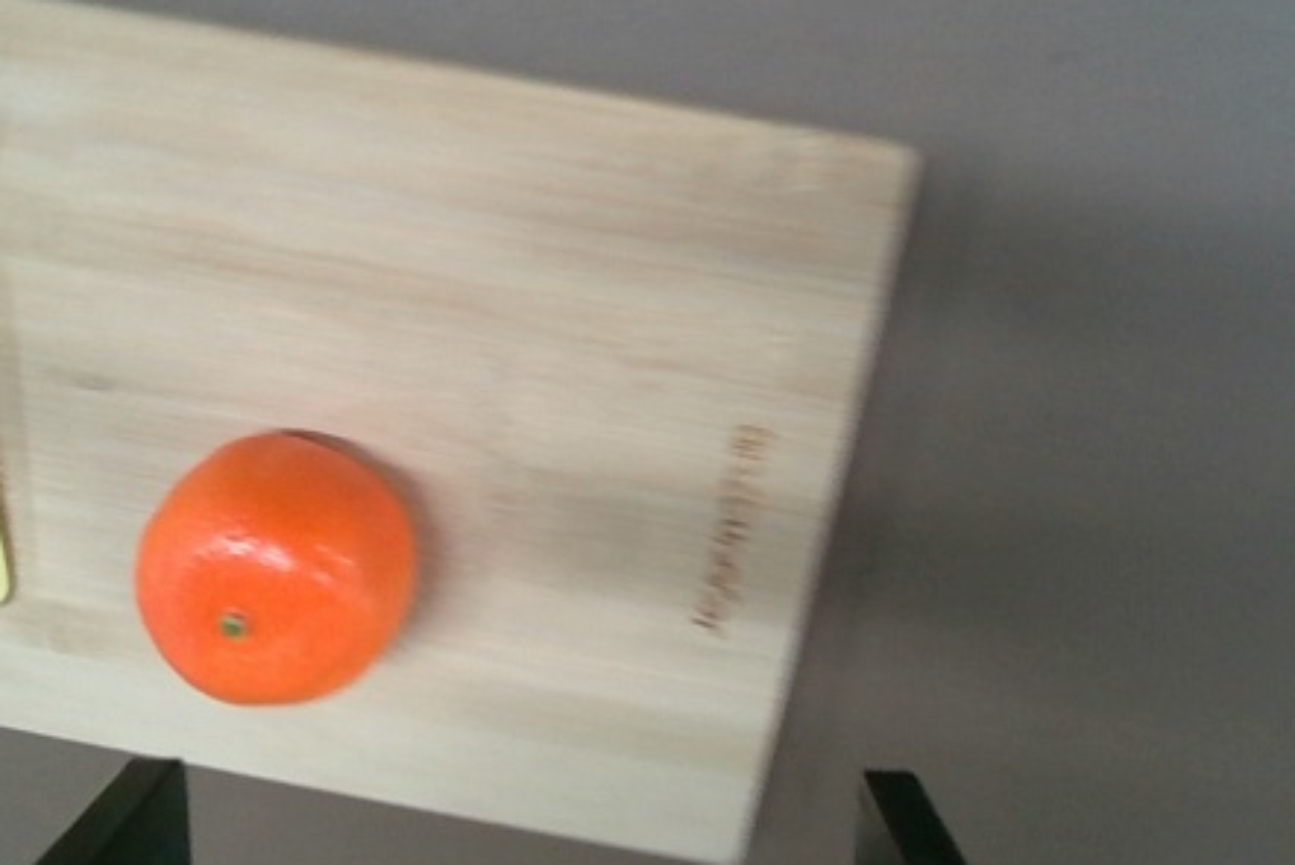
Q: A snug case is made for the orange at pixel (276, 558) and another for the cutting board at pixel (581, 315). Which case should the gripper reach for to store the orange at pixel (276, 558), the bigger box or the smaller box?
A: the smaller box
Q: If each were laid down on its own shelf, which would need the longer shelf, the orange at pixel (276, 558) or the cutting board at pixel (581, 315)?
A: the cutting board
